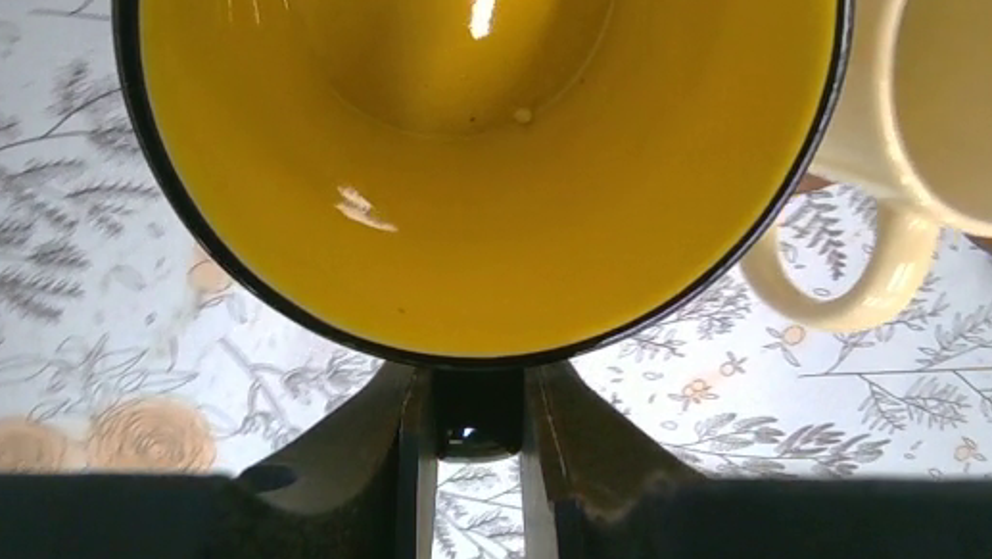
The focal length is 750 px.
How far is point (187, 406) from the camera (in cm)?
24.4
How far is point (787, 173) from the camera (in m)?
0.099
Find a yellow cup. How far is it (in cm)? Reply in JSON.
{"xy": [482, 45], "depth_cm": 14.2}
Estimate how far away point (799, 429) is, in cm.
29.2
